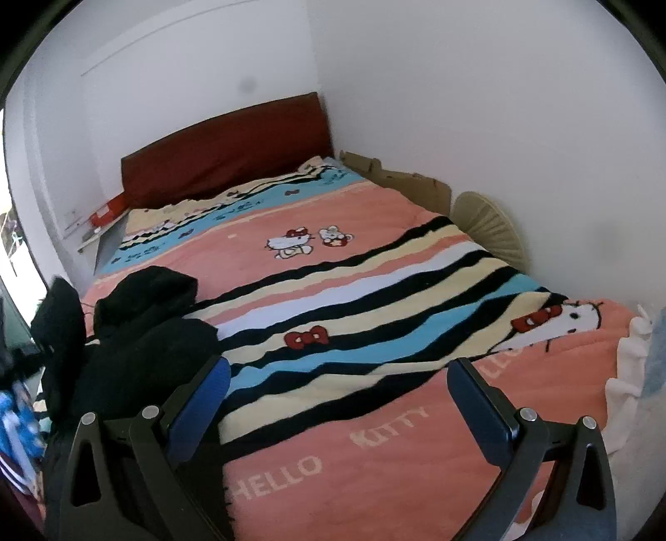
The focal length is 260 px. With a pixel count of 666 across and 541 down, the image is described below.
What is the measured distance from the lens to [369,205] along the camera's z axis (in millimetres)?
848

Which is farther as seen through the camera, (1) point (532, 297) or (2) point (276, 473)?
(1) point (532, 297)

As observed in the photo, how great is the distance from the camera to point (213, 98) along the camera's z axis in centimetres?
122.6

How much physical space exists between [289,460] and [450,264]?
43.5cm

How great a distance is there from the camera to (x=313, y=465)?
0.715 feet

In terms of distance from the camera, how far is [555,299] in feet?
1.002

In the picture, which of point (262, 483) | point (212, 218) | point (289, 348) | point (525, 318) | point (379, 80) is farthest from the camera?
point (212, 218)

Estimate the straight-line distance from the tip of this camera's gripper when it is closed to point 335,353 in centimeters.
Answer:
25.1

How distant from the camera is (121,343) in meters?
0.421

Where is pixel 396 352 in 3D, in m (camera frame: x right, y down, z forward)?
(0.083, 0.100, 0.359)

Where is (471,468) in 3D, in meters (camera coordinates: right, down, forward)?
(0.131, 0.184, 0.180)

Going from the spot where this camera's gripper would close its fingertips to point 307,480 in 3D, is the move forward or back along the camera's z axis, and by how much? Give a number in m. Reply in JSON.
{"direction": "forward", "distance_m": 0.072}

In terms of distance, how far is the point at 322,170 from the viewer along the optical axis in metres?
1.289

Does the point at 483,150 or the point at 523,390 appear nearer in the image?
the point at 523,390

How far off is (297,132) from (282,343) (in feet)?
4.910

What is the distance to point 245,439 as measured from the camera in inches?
9.94

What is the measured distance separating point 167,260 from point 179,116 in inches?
46.00

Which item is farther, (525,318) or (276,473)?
(525,318)

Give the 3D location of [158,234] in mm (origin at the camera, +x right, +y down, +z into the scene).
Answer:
(-989, -269, 1141)

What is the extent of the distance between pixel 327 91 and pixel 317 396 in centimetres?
169.0

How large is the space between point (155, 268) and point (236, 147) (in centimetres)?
114.4

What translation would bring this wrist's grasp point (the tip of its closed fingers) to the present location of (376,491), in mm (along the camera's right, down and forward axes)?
(36, 166, 60)

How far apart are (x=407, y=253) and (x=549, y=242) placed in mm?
322

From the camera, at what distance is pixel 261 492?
0.188 meters

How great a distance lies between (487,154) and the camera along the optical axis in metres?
0.472

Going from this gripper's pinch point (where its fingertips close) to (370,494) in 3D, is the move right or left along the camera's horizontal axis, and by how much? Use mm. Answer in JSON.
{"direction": "right", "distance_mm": 29}

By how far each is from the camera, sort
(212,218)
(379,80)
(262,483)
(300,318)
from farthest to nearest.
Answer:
(212,218) → (379,80) → (300,318) → (262,483)
